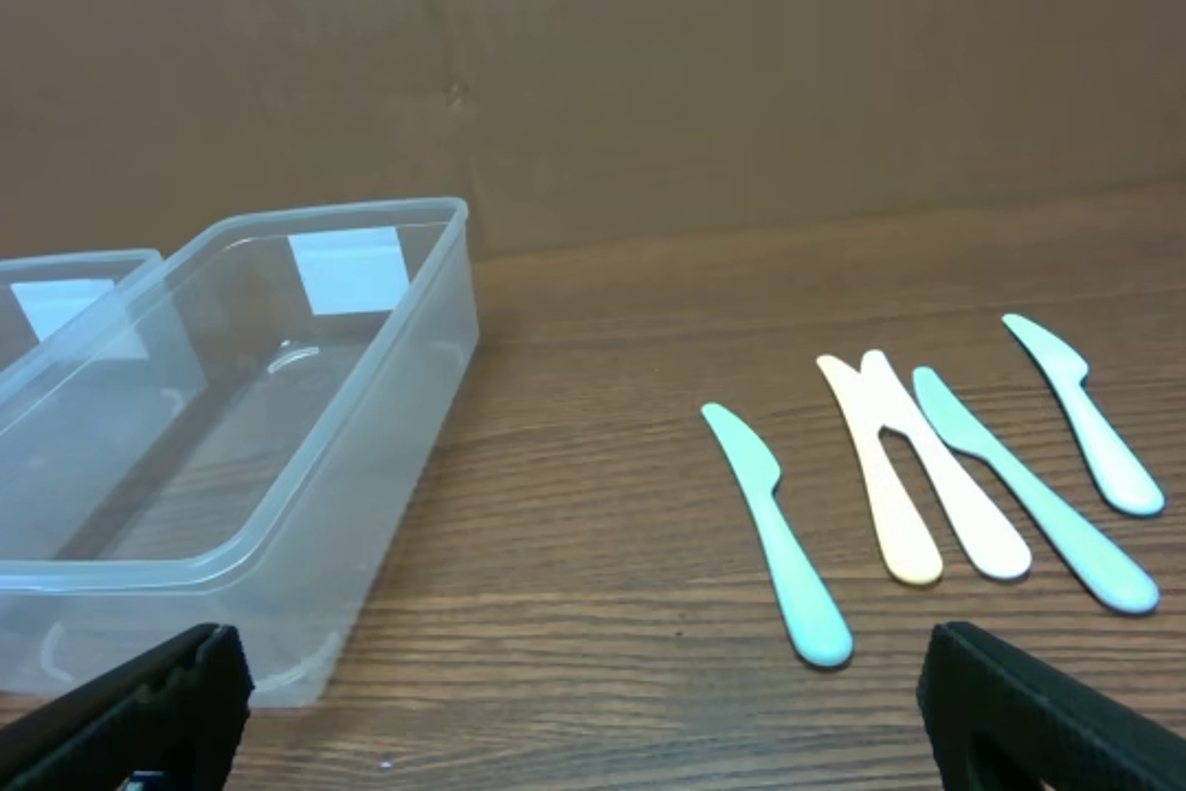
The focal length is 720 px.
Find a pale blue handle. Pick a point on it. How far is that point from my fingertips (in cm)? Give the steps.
Where the fingertips would meet: at (574, 655), depth ≈ 9.5 cm
Pale blue handle: at (1101, 563), depth ≈ 28.6 cm
Ahead = object depth - fingertip depth = 28.6 - 9.5 = 19.1 cm
Right of the fingertips ≈ 21.4 cm
Down from the fingertips ≈ 3.4 cm
Distance = √(ahead² + right² + down²) = √(19.1² + 21.4² + 3.4²) = 28.9 cm
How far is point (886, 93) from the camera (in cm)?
54.5
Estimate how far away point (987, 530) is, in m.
0.312
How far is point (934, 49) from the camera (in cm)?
52.5
